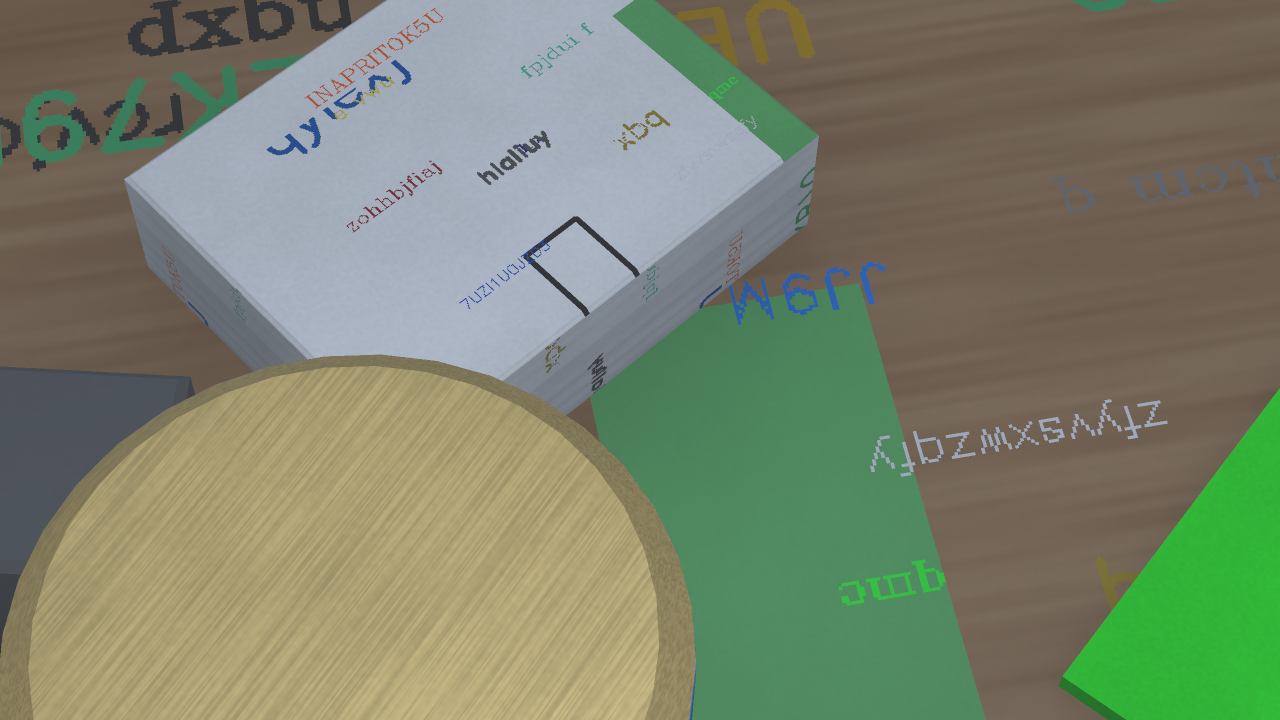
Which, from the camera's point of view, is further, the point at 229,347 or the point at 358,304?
the point at 229,347

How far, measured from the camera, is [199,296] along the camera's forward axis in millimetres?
398

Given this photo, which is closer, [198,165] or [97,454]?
[97,454]

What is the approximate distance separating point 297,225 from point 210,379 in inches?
1.32

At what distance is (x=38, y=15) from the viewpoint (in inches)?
17.33

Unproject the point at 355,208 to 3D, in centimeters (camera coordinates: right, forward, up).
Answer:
(-4.5, 38.6, 2.4)

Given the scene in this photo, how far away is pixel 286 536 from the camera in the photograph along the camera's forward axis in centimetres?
26.2

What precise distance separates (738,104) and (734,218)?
0.77 inches

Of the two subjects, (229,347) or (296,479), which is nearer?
(296,479)

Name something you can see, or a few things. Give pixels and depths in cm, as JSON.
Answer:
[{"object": "box", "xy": [479, 192], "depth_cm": 38.8}]

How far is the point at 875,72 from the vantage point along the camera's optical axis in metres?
0.437

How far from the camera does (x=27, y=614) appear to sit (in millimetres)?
258

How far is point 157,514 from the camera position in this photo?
263mm

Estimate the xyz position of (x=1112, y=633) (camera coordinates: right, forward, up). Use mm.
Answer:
(73, 375, -42)

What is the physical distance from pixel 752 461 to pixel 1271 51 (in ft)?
0.423

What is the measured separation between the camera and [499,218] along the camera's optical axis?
38.6 centimetres

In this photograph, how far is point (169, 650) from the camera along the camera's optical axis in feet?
0.835

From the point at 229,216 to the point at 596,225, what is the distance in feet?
0.191
